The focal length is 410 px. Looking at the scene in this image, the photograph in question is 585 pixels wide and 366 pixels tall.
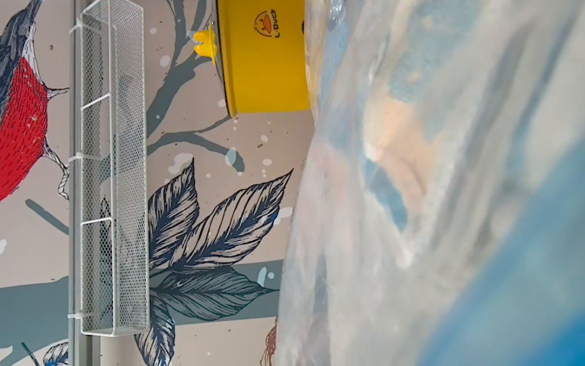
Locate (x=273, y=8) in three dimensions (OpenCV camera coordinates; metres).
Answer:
(-0.018, -0.177, 0.476)

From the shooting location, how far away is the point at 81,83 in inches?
25.63

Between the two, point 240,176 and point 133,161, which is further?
point 240,176

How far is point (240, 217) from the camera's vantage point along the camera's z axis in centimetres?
69.0

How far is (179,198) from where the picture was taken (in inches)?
27.27

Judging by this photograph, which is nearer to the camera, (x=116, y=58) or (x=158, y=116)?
(x=116, y=58)

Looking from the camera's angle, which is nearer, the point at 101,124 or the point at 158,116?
the point at 101,124

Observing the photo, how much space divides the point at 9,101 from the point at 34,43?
0.317 feet

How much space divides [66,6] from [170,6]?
0.163 metres

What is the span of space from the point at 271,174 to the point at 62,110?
13.55 inches

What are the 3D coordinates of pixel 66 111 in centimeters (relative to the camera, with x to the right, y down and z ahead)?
(-35.9, -10.2, 71.0)

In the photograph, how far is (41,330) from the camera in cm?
64.1

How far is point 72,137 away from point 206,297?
0.980 ft

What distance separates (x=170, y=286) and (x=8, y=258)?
242 millimetres

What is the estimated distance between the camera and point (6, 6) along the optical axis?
0.738m

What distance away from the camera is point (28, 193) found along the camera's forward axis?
2.241ft

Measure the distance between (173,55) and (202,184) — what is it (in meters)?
0.212

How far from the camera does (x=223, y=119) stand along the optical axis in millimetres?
721

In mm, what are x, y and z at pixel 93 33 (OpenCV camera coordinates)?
(-292, -204, 667)

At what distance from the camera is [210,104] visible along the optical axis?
0.725 meters

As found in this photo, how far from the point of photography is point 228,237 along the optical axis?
2.239ft
